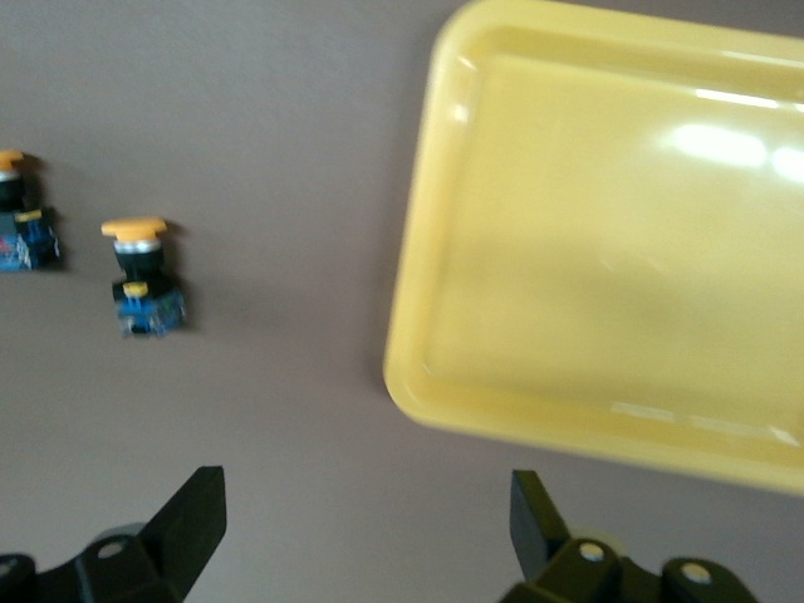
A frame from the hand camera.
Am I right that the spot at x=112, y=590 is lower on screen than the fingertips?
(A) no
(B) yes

(B)

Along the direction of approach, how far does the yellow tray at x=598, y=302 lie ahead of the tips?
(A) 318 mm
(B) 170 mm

(B)

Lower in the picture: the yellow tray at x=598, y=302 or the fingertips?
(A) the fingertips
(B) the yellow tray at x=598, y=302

(A)

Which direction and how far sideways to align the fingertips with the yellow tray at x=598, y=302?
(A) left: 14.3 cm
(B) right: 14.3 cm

(B)

